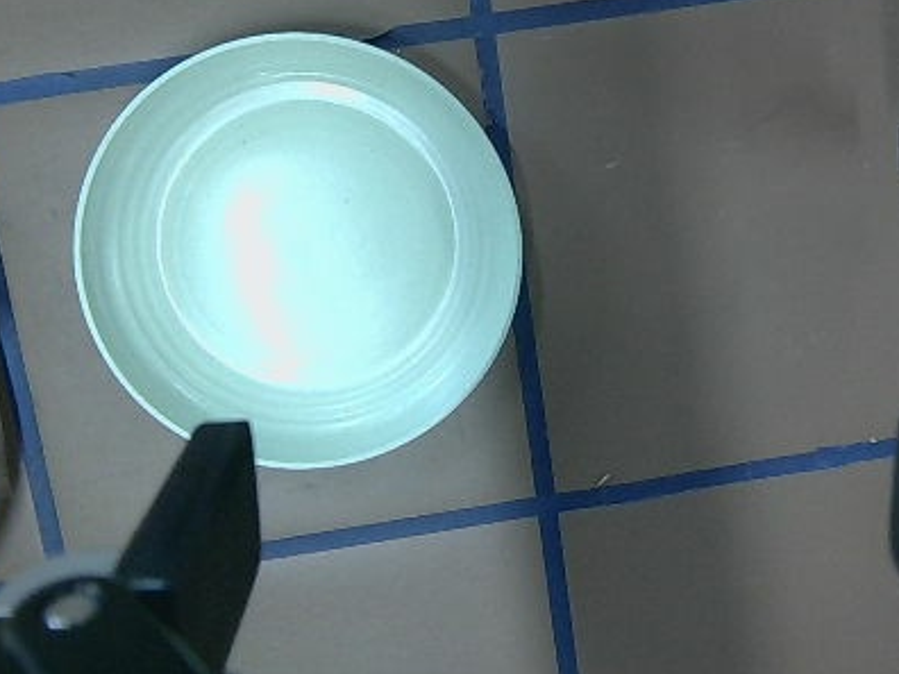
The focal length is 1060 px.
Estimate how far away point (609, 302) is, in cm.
50.9
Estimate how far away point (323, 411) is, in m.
0.50
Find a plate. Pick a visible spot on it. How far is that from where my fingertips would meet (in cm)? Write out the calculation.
Where the fingertips would meet: pixel (573, 439), depth ≈ 15.9 cm
Plate: pixel (300, 214), depth ≈ 48.6 cm
Forward = object depth − fingertip depth = 48.6 − 15.9 = 32.7 cm
Right of the fingertips ≈ -10.1 cm
Down from the fingertips ≈ -2.4 cm
Distance = √(forward² + right² + down²) = √(32.7² + (-10.1)² + (-2.4)²) = 34.3 cm
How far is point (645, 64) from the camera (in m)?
0.49
